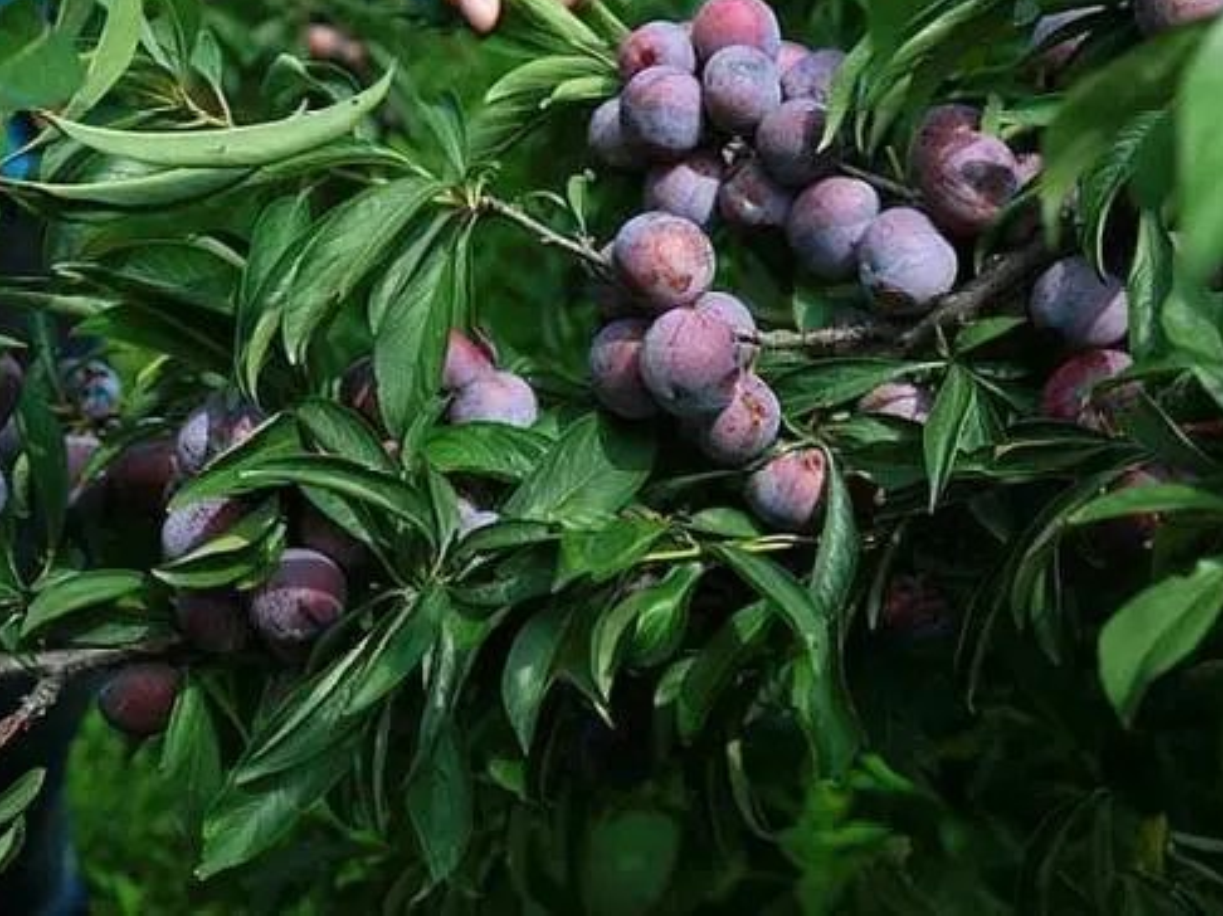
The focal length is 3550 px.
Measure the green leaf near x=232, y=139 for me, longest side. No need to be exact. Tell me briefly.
Roughly 0.1 meters.
